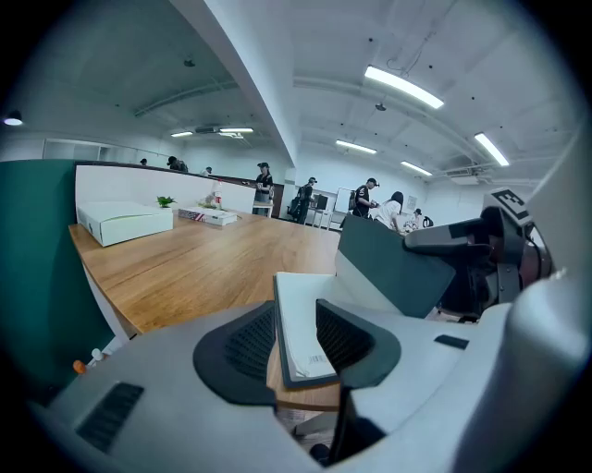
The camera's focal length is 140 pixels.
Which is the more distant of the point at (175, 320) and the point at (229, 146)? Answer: The farther one is the point at (229, 146).
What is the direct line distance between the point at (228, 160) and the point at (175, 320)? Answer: approx 5.88 m
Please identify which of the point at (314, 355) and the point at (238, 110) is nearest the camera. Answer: The point at (314, 355).
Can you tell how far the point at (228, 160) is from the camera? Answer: Roughly 4.68 m.
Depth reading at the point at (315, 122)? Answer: The point at (315, 122) sits about 3.49 m away.
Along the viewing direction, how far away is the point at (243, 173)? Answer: It's roughly 4.78 m from the lens.
